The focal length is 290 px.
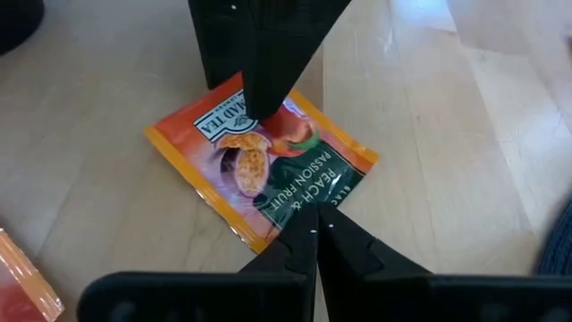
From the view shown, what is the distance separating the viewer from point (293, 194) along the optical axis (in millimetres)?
114

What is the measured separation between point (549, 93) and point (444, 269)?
0.467 feet

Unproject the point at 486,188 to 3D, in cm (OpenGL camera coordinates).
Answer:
(9.0, -1.1, -13.1)

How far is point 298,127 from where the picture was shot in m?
0.13

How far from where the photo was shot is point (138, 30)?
0.15 meters

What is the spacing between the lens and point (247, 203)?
0.361 ft

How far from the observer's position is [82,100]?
125 mm

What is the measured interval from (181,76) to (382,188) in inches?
4.20

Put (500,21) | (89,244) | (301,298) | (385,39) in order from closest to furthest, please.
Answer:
(301,298) < (89,244) < (385,39) < (500,21)

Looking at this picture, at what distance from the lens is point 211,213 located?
108mm

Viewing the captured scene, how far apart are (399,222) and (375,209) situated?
11 millimetres

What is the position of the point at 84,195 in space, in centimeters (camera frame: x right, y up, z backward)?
(-7.4, -1.2, -10.4)

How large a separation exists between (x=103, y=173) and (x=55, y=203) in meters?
0.02

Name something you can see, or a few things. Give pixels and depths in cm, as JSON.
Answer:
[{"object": "orange tea sachet", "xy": [259, 165], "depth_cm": 11.7}]

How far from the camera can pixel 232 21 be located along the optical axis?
0.376 feet

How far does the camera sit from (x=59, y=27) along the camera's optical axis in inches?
5.70

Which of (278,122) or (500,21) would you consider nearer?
(278,122)
